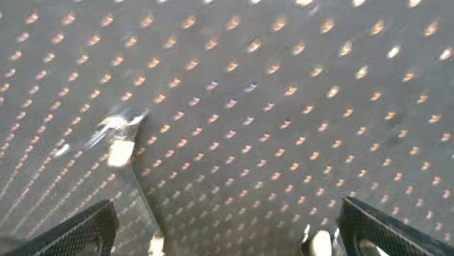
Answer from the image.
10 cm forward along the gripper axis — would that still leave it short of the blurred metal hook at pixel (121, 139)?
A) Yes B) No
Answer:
B)
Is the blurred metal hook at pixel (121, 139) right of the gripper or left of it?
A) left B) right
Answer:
A)
